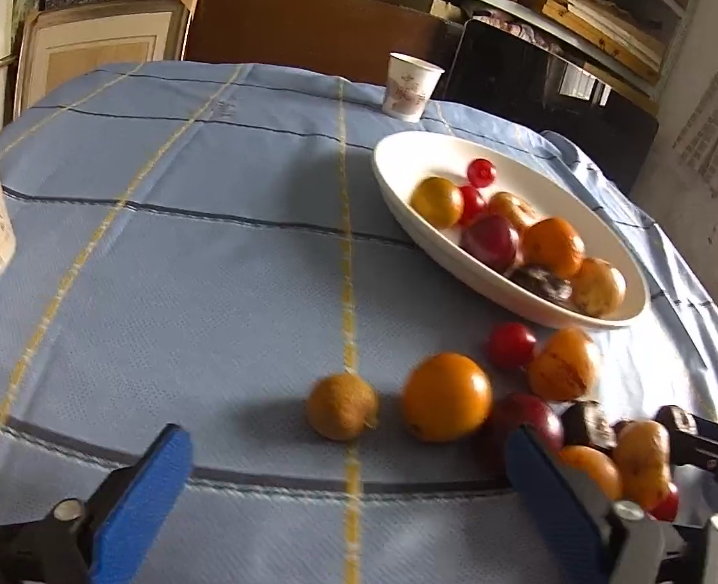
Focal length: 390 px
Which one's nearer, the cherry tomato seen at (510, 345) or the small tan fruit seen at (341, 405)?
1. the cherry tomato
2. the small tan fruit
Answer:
2
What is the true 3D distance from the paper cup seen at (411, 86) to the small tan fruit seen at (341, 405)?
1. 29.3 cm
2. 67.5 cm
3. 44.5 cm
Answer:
3
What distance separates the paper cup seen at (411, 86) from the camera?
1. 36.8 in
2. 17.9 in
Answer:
2
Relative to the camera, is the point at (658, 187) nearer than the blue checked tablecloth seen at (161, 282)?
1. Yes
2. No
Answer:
2
